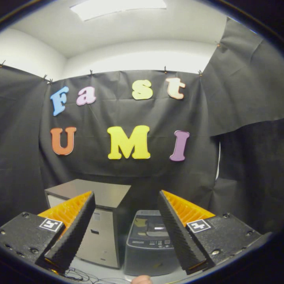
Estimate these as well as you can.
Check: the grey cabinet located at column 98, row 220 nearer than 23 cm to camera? No
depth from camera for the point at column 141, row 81 111.7 cm
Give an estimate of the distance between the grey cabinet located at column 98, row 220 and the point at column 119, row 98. 110.1 cm
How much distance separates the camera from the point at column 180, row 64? 118.1 cm
